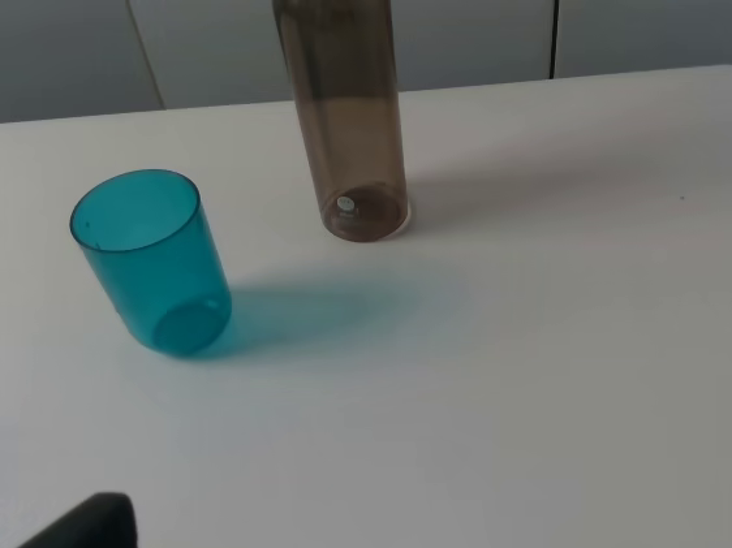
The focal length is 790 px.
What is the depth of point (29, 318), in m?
0.514
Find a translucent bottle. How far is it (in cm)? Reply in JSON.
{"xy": [336, 42], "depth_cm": 43.1}
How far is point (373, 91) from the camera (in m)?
0.463
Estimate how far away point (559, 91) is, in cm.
65.7
